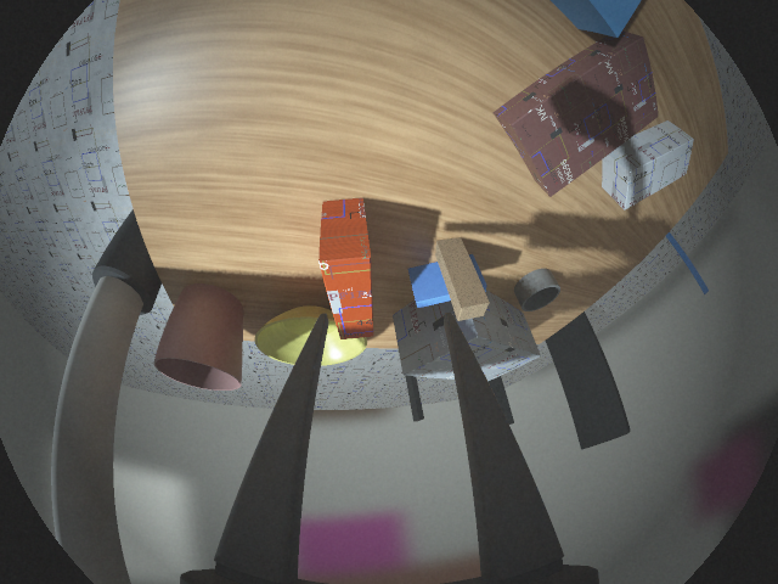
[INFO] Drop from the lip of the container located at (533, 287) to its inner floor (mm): 23
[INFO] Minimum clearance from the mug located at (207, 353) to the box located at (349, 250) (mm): 107
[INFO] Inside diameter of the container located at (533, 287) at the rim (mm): 52
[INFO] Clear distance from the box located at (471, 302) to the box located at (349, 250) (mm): 63
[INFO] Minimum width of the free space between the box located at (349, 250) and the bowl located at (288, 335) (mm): 11
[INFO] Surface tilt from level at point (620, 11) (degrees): 0
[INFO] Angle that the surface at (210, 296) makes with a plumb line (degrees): 8
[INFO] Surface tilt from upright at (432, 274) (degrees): 0
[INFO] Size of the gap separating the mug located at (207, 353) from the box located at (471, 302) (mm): 205
